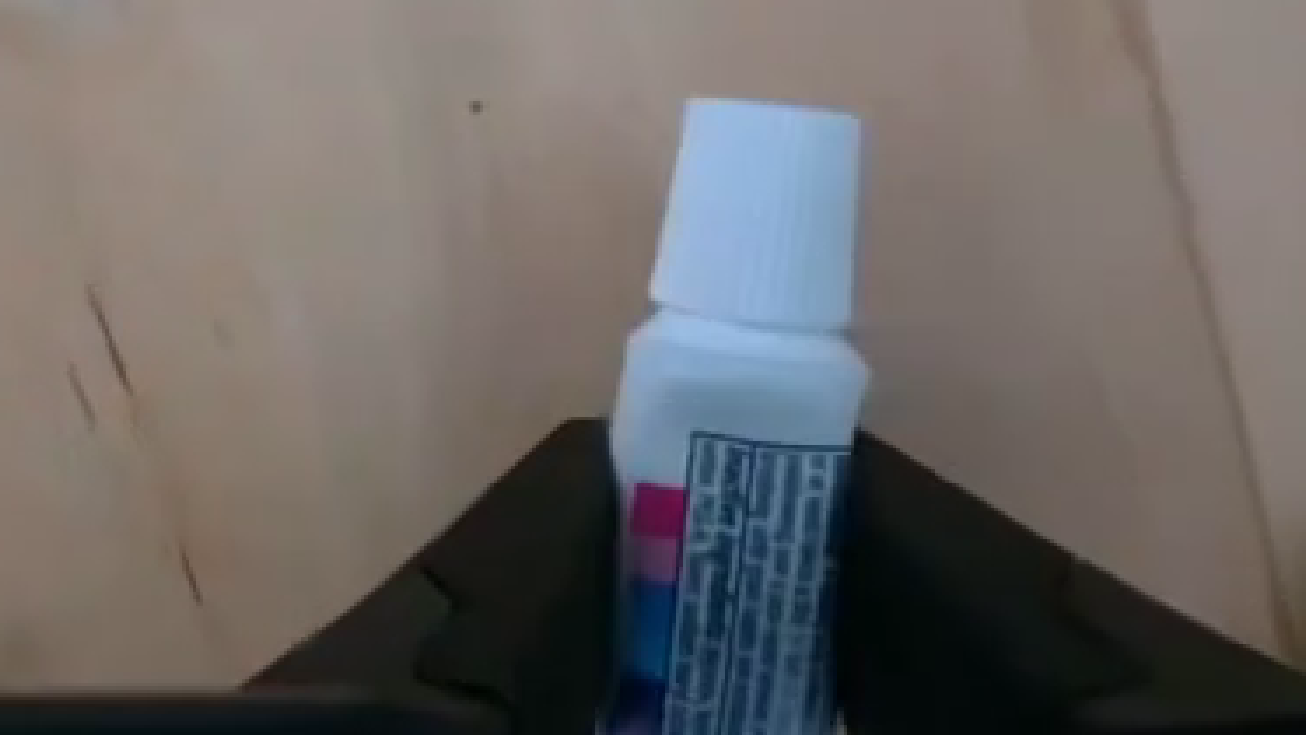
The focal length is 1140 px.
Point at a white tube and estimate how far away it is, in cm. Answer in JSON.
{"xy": [744, 365], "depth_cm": 8.7}
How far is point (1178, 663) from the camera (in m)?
0.061
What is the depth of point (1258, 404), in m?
0.110
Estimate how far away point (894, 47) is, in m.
0.110
